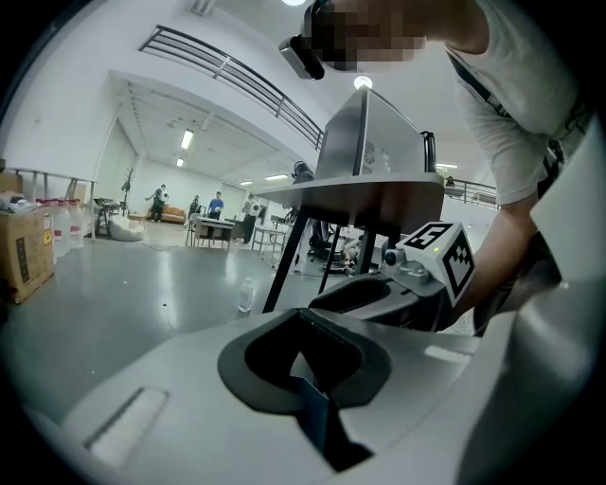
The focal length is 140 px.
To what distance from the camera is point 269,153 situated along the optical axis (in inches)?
145.14

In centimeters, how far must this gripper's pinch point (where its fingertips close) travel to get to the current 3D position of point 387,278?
12.4

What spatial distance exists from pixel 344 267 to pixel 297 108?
160.59 inches

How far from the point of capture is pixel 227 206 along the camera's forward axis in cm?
568.9

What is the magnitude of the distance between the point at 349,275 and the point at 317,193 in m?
2.38

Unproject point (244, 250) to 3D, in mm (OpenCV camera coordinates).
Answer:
(-1102, 225, 2818)

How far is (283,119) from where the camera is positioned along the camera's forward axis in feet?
9.32

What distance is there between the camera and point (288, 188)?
0.44 metres

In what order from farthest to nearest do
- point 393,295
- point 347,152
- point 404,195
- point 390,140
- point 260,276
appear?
point 260,276 > point 390,140 > point 347,152 > point 404,195 > point 393,295

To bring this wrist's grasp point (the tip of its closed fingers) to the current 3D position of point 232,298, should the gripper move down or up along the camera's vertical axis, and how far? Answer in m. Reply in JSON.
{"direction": "down", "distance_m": 0.425}

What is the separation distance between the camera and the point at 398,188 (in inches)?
8.86

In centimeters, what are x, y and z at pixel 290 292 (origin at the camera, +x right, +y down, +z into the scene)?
(-8.7, 55.6, 144.8)

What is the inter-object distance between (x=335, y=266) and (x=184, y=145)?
15.937ft

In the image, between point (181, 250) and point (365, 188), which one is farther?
point (181, 250)

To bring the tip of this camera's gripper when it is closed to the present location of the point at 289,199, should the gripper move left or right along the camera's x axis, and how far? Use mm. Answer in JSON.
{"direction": "left", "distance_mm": 46}

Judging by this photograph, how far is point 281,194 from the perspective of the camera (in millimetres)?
535

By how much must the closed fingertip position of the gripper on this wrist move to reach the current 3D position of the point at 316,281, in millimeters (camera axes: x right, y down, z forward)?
(243, 529, 1796)

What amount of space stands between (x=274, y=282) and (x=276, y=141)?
3129 millimetres

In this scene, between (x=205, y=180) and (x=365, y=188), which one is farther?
(x=205, y=180)

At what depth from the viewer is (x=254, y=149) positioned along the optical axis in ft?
11.49

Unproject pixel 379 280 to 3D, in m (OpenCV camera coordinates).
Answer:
(0.106, 0.054, 0.169)

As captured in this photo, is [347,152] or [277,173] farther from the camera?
[277,173]

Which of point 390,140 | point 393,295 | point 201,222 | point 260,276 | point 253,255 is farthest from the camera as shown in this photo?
point 253,255

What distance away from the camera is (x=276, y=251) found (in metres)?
3.49

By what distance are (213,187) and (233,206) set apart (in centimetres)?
140.1

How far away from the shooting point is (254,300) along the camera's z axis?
111.0cm

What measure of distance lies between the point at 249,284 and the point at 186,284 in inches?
25.70
